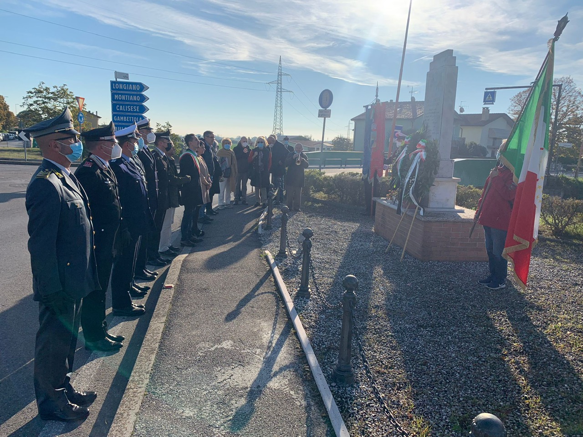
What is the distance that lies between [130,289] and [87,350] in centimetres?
153

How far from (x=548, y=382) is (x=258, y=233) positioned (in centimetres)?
688

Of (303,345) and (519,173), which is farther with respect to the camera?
(519,173)

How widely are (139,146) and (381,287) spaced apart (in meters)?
4.45

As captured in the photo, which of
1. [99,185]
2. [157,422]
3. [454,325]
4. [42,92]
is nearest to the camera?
[157,422]

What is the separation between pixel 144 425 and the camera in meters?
3.04

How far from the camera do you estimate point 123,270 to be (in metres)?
4.91

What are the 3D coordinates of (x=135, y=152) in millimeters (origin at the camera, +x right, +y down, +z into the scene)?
(-2210, -935, 5520)

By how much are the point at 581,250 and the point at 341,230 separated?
547cm

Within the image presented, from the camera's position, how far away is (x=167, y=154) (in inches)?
286

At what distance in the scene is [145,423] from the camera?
307cm

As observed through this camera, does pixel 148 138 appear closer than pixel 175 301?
No

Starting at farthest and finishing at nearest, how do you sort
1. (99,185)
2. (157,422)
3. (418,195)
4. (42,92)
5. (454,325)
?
(42,92)
(418,195)
(454,325)
(99,185)
(157,422)

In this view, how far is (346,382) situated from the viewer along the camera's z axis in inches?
144

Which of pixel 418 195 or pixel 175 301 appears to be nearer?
pixel 175 301

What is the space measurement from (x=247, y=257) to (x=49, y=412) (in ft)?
15.6

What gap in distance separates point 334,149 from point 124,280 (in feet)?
219

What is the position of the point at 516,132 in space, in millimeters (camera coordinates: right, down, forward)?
(3454, -1319, 5969)

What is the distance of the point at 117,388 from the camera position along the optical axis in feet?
11.8

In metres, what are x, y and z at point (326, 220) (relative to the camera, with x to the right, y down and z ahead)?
(1.03, 0.06, 11.49)

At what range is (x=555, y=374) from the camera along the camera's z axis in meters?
3.88

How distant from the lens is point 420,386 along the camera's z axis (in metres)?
3.64

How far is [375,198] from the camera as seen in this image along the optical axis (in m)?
10.1
